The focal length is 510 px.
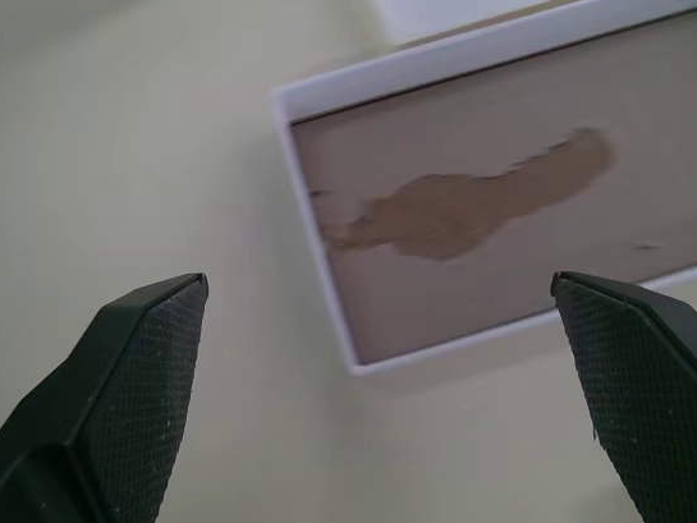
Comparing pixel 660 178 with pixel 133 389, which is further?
pixel 660 178

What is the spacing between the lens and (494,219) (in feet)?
0.54

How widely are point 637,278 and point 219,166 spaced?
0.459 ft

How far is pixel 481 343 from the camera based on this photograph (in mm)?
152

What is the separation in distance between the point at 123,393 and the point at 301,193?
11.1cm

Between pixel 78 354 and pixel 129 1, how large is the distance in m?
0.18

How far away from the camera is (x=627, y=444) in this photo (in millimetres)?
78

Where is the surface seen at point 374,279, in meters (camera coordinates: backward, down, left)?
(-0.161, 0.006, -0.008)

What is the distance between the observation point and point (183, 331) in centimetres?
8.8

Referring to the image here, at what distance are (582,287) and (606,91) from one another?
0.12 meters

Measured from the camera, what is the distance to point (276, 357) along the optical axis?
0.496 feet

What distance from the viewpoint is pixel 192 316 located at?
93 mm

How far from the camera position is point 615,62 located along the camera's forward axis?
0.585 ft

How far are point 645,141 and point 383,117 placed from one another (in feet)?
0.29

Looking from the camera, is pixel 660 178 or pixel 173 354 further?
pixel 660 178

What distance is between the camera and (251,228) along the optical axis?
16.5 cm

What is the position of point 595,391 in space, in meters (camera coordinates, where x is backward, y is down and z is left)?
(-0.088, 0.023, -0.043)

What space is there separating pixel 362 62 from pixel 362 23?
0.055 feet

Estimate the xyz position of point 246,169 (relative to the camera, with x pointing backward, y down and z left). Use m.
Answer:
(-0.171, -0.031, 0.035)

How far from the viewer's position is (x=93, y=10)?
19.5 cm
